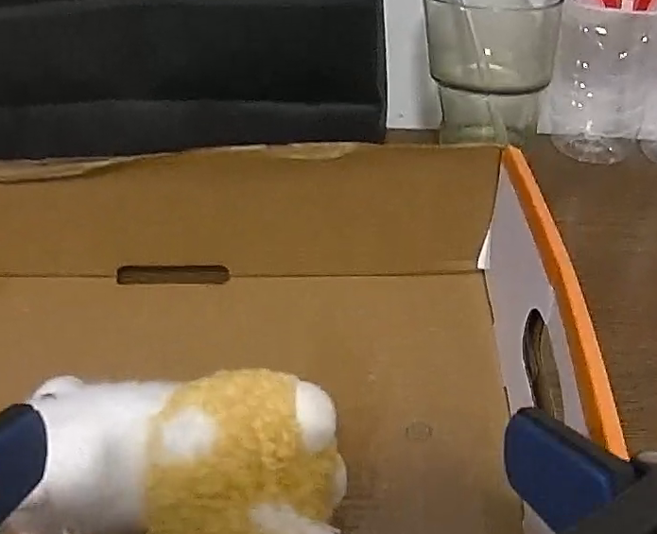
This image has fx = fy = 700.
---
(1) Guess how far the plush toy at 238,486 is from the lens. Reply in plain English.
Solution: The plush toy at 238,486 sits about 18.5 cm away.
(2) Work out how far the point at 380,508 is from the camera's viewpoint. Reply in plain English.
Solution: The depth is 24.3 cm.
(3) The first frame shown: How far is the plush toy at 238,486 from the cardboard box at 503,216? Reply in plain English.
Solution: Around 17.5 cm, point to point.
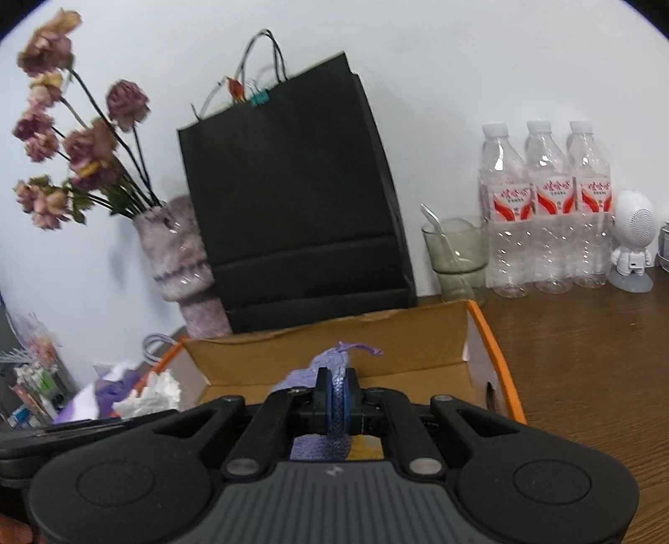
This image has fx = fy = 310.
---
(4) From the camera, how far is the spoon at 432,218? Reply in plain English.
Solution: About 40.6 cm.
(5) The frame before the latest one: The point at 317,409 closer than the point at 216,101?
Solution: yep
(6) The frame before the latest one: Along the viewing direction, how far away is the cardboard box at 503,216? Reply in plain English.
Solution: It's 30.3 cm away.
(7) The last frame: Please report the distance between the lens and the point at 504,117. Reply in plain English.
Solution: It's 31.1 cm away.
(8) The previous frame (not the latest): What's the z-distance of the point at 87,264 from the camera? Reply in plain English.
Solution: The camera is 35.2 cm from the point at 87,264.
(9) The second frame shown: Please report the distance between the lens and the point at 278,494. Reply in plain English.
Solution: About 4.7 cm from the camera.
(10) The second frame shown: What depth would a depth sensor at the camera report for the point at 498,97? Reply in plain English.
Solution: It's roughly 29.9 cm from the lens.
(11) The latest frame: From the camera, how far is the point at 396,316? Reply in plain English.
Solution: Approximately 28.1 cm.
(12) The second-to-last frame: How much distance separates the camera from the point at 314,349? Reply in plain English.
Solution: Roughly 30.8 cm from the viewpoint.
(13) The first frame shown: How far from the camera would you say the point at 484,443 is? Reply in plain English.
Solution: 26.2 cm, roughly.
